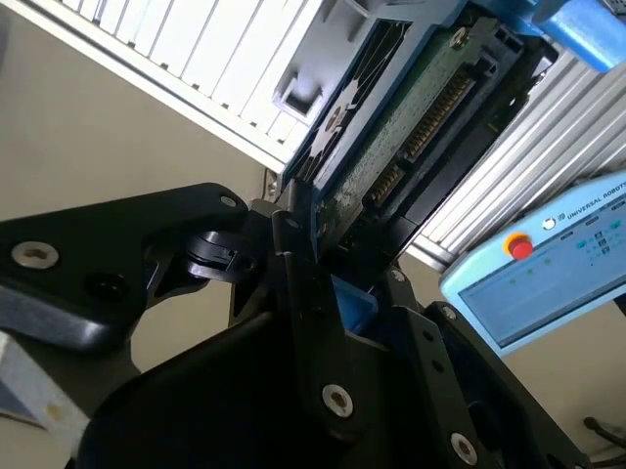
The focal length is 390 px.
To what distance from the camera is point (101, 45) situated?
1.486 feet

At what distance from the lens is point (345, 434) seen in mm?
63

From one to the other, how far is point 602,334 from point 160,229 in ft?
7.47

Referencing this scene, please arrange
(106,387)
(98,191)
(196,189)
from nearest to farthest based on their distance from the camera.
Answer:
(106,387) < (196,189) < (98,191)

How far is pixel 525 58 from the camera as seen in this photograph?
10.1cm

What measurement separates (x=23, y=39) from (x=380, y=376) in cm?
153.5

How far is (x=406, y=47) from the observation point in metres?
0.13

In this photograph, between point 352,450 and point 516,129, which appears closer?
point 352,450

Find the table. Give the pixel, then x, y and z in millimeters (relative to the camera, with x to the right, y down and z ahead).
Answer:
(226, 59), at (-101, -206, 458)

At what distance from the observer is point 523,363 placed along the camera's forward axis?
1918 millimetres

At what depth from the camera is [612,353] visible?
1.87 m

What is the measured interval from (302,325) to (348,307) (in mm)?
41

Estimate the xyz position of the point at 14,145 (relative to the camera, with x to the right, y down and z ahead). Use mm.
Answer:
(-1045, -308, 1348)

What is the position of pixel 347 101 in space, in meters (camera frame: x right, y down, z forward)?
(0.016, -0.059, 0.174)

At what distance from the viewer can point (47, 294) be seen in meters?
0.06

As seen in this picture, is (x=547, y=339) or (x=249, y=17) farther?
(x=547, y=339)

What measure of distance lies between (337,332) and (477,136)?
0.228ft

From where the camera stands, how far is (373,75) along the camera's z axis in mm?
158
